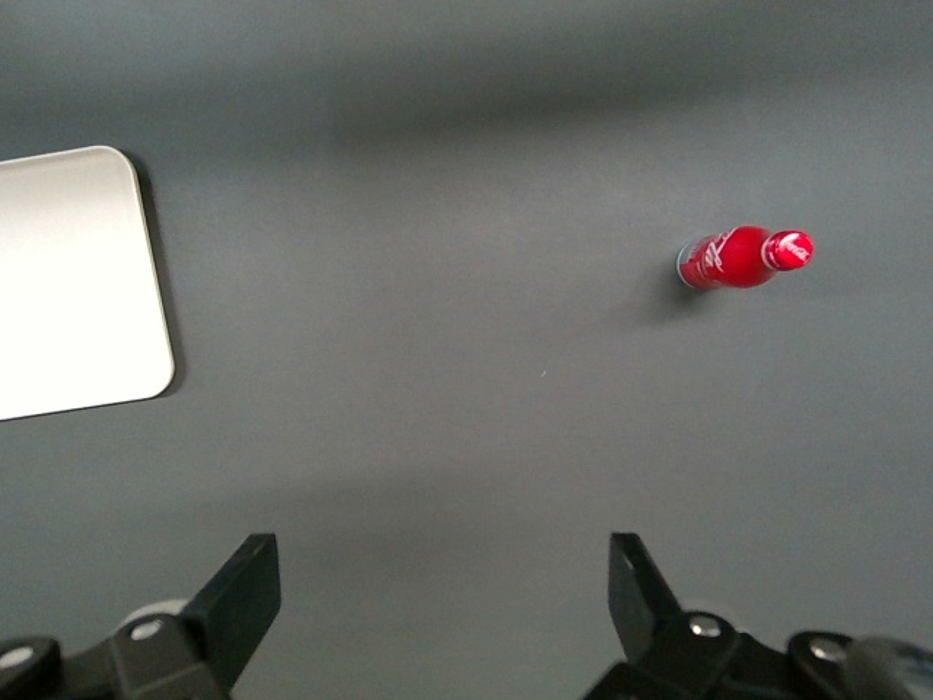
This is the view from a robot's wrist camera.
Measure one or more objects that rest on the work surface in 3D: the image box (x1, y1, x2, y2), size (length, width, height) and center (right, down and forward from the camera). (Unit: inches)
1. red bottle: [676, 226, 815, 289]; [1.8, 1.6, 7.3]; [8.9, -3.0, 18.9] in

